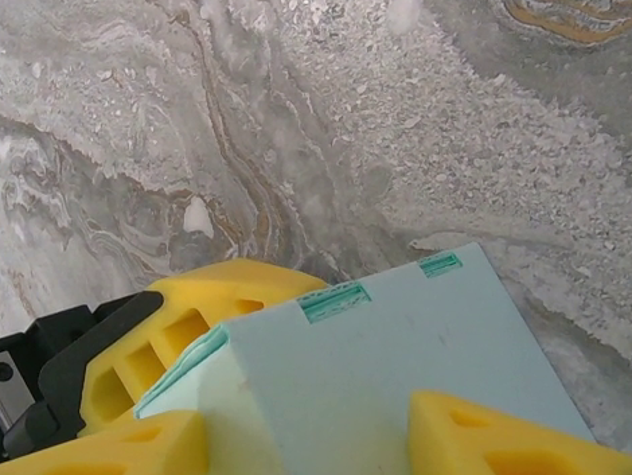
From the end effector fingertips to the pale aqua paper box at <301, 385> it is 9 mm.
